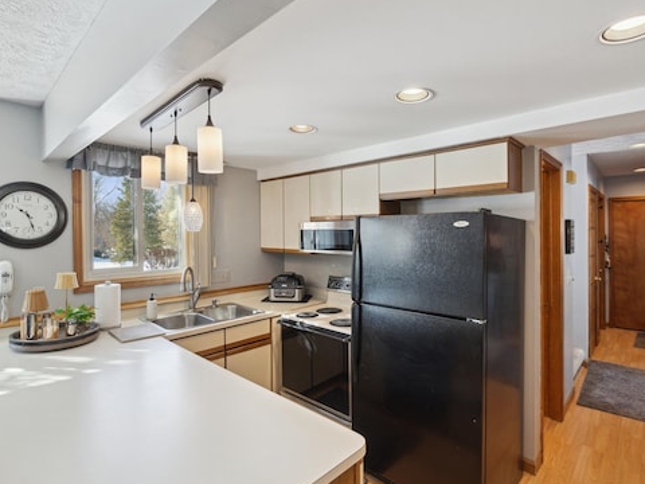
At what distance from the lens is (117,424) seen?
47.3 inches

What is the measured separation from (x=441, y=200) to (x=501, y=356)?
3.91ft

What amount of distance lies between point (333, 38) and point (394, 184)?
1507mm

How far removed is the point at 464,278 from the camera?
1904mm

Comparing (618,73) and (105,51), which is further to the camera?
(618,73)

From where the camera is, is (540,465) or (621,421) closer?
(540,465)

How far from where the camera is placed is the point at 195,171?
3.11 metres

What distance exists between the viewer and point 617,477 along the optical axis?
7.70ft

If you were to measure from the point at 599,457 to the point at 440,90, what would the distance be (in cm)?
264

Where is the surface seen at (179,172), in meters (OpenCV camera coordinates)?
(-0.69, -0.33, 1.78)

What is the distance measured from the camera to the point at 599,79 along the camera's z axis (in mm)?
1680

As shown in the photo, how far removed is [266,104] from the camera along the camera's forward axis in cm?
195

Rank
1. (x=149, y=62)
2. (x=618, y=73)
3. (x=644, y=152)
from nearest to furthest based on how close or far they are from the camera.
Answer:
(x=149, y=62)
(x=618, y=73)
(x=644, y=152)

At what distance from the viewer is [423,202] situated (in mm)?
2917

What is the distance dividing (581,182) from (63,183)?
4.61 meters

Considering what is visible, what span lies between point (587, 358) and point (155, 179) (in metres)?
4.89

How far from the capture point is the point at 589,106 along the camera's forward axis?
1.92m

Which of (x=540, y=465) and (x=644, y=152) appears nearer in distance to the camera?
(x=540, y=465)

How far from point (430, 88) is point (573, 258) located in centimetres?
276

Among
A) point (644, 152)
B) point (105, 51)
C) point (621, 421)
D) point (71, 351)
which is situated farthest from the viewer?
point (644, 152)

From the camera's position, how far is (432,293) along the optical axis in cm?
201

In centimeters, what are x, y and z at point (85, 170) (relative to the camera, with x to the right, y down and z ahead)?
(-168, -51, 258)

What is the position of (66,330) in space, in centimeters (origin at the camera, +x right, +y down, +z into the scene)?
(-149, 51, 210)
